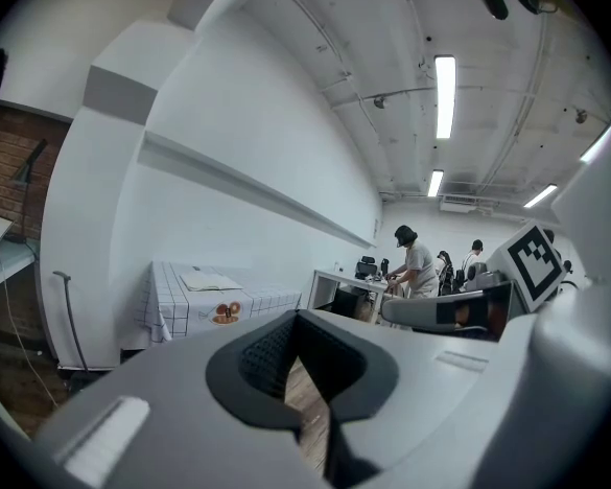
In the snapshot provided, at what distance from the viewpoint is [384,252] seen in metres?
4.772

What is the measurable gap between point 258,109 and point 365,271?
12.403 ft

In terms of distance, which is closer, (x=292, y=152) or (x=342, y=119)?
(x=292, y=152)

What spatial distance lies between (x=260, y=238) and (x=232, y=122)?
983mm

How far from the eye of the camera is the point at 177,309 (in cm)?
44.4

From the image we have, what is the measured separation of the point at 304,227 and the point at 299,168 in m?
0.706

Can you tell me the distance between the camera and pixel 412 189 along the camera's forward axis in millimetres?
3961

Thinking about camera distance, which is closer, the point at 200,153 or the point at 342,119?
the point at 200,153

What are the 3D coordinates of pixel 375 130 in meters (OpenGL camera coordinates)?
(1.119, 1.779, -2.022)

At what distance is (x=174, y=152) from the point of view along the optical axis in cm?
73.3

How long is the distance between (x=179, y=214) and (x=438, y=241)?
5.758 metres

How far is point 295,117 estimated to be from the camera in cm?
132.5

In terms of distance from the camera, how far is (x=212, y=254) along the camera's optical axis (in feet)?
3.556

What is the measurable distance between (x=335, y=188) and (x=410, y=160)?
7.296 feet

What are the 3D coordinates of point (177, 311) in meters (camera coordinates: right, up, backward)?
(-0.454, -0.248, -0.444)

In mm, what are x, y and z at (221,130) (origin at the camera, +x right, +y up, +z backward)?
(-550, 758, -817)

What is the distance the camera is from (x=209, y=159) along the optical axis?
838mm

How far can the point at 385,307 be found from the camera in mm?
160

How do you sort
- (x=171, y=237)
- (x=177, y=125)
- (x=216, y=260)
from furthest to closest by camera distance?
(x=216, y=260), (x=171, y=237), (x=177, y=125)

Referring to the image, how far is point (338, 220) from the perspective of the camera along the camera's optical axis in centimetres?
233.5

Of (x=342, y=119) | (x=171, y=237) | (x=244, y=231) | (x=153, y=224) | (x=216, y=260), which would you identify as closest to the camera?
(x=153, y=224)

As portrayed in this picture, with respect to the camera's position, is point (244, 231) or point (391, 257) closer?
point (244, 231)

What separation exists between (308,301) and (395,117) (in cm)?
320.4
